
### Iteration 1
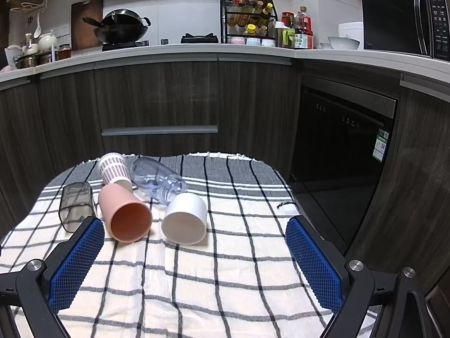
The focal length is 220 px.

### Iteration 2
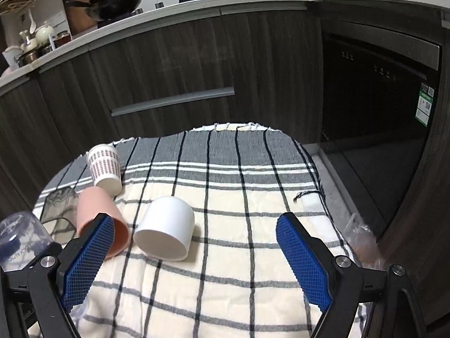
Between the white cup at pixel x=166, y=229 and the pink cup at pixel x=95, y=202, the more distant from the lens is the pink cup.

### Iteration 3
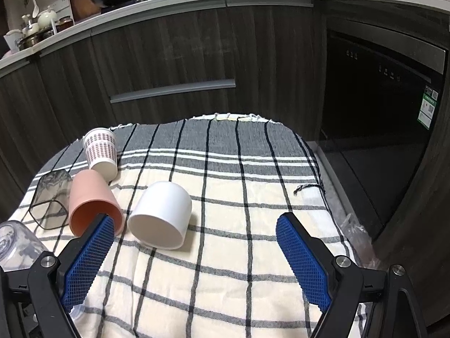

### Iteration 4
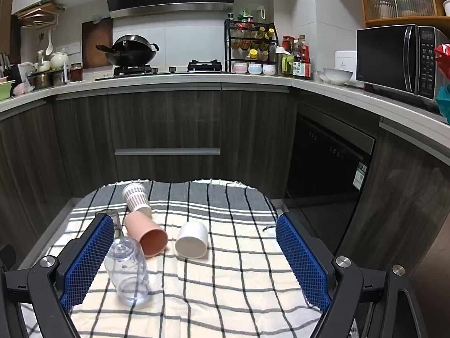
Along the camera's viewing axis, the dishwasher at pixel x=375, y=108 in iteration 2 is 18.6 inches out.
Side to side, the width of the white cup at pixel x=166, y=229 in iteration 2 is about 2.5 inches.
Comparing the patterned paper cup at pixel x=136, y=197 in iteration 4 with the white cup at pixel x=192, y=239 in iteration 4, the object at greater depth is the patterned paper cup.
